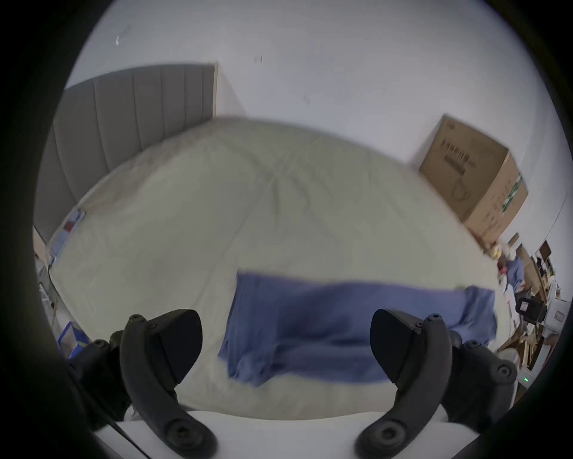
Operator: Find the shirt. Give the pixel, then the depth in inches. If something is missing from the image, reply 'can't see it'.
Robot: 325,323, 7.8 inches
